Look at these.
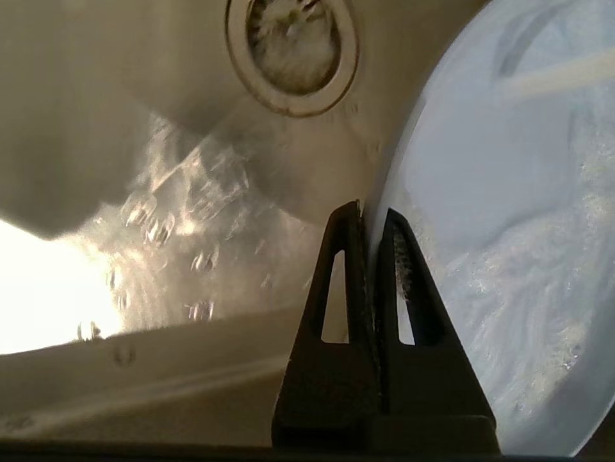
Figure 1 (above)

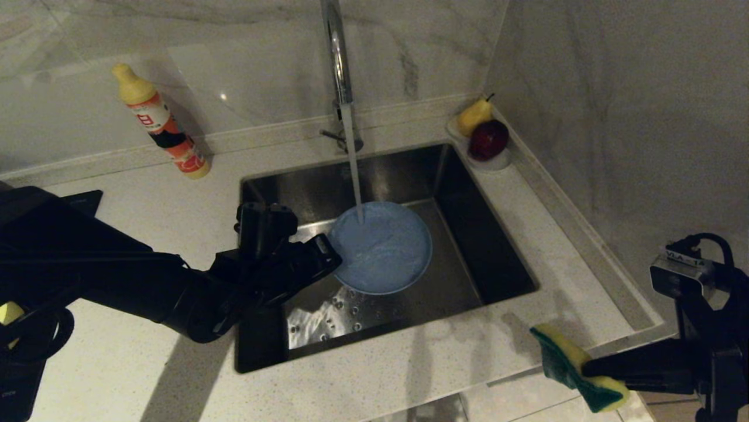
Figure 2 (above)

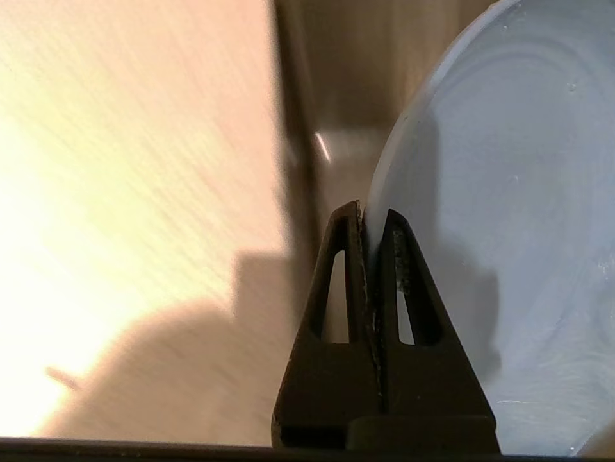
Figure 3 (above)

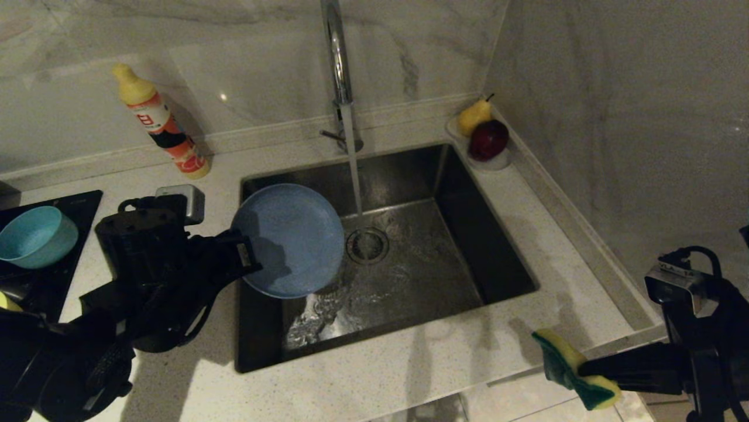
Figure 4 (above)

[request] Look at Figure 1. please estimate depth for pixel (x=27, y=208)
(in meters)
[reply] 0.234 m
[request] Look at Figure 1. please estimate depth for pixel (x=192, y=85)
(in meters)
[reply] 0.264 m
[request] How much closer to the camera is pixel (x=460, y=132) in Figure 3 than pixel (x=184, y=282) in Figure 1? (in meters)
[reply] 0.134 m
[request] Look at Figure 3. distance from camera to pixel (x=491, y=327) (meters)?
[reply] 0.165 m
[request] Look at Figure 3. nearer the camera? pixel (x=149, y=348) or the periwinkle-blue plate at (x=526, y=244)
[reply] the periwinkle-blue plate at (x=526, y=244)
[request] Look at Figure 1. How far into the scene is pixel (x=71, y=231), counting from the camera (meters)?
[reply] 0.245 m
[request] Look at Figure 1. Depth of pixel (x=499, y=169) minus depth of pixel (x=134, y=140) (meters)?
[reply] -0.102 m
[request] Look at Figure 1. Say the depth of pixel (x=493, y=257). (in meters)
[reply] 0.162 m
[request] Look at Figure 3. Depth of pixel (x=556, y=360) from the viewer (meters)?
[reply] 0.177 m
